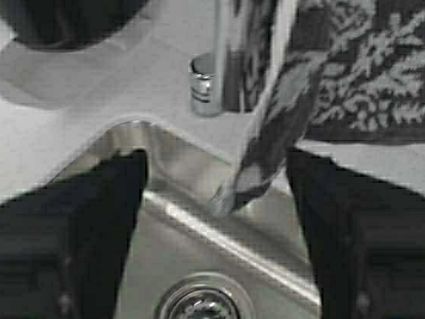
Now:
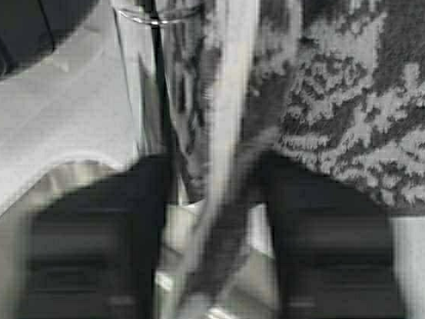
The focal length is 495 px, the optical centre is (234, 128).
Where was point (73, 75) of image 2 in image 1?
[128, 54]
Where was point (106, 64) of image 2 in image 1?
[158, 44]
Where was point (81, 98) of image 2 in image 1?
[134, 73]
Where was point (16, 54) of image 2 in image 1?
[98, 30]
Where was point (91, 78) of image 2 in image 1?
[144, 55]
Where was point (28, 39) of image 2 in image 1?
[106, 18]
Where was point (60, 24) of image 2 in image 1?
[127, 9]
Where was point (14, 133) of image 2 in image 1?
[82, 98]
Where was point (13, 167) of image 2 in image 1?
[83, 124]
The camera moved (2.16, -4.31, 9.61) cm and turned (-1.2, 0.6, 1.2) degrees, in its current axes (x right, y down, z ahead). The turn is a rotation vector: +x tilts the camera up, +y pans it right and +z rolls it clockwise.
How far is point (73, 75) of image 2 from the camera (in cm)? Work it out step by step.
Same point in image 1: (128, 54)
Lens distortion: small
Without the rotation = (128, 54) rotated by (1.2, -0.6, -1.2) degrees = (121, 45)
Shift in x = 121 − 73 = 48 px
Pixels from centre = 121 − 234 = -113 px
Depth = (focal length × move right − pixels from centre × move ahead) ÷ shift = (495 × 2.16 − (-113) × 9.61) ÷ 48 = (1069.2 − (-1085.93)) ÷ 48 = 2155.13 ÷ 48 = 44.9 cm
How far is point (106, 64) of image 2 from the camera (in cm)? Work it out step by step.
Same point in image 1: (158, 44)
Lens distortion: small
Without the rotation = (158, 44) rotated by (1.2, -0.6, -1.2) degrees = (151, 35)
Shift in x = 151 − 106 = 45 px
Pixels from centre = 151 − 234 = -83 px
Depth = (focal length × move right − pixels from centre × move ahead) ÷ shift = (495 × 2.16 − (-83) × 9.61) ÷ 45 = (1069.2 − (-797.63)) ÷ 45 = 1866.83 ÷ 45 = 41.5 cm
